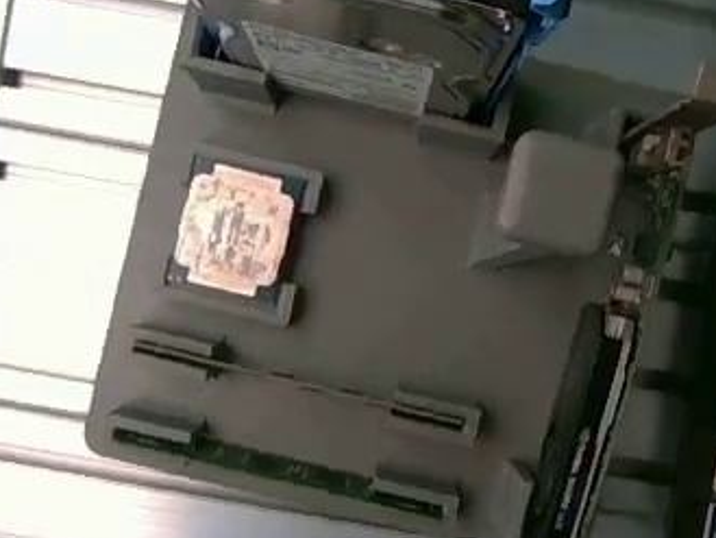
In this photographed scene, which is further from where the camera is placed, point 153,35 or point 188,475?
point 153,35

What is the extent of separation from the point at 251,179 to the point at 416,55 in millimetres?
112

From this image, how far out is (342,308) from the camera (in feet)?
1.170

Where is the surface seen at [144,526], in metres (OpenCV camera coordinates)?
(-0.091, 0.110, 0.367)

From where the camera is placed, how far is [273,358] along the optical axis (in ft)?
1.173

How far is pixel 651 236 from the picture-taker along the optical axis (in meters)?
0.288

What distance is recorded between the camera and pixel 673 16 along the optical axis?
0.365 meters

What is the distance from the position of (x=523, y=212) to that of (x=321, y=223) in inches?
5.79

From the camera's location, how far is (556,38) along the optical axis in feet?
1.202

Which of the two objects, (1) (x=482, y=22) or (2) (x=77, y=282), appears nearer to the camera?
(1) (x=482, y=22)

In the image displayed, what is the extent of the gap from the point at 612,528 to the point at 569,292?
10.5 centimetres

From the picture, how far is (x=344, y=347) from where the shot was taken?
35.6 cm

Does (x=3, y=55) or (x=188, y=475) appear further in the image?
(x=3, y=55)

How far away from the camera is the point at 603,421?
28.2 cm

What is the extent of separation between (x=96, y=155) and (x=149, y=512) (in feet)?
0.506

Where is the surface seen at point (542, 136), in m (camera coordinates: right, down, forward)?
(0.048, -0.035, 0.224)

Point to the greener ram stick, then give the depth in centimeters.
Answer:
(273, 467), 34.4 centimeters

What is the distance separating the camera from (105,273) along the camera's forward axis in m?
0.370
